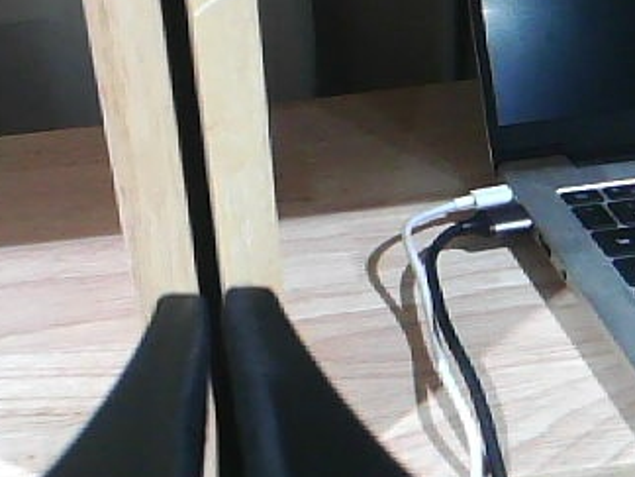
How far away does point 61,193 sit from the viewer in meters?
0.495

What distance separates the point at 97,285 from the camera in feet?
1.382

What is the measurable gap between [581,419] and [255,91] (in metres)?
0.217

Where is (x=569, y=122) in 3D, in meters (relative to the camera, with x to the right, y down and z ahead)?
(0.117, -0.055, 0.469)

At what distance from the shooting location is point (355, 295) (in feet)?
1.348

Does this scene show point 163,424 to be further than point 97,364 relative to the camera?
No

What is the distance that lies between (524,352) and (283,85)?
29.6cm

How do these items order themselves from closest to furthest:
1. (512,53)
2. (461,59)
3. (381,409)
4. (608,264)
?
(381,409)
(608,264)
(512,53)
(461,59)

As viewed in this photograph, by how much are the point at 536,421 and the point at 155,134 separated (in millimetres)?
217

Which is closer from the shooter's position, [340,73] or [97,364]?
[97,364]

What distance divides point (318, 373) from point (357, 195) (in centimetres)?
38.2

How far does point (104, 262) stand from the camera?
43.6cm

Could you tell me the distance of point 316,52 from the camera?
24.67 inches

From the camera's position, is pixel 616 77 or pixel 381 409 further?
pixel 616 77

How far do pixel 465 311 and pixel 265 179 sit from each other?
0.761 feet

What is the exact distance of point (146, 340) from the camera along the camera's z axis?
0.103 meters

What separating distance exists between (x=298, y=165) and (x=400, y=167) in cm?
5.2

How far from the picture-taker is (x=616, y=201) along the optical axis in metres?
0.435

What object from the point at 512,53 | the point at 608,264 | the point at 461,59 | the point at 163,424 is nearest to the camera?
the point at 163,424

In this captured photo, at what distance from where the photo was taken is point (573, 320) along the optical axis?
1.283ft

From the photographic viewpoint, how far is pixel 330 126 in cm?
54.6

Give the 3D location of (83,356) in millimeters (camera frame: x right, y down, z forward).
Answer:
(-91, 46, 382)

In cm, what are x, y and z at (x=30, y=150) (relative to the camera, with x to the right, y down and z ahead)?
(-16.4, -4.9, 54.5)
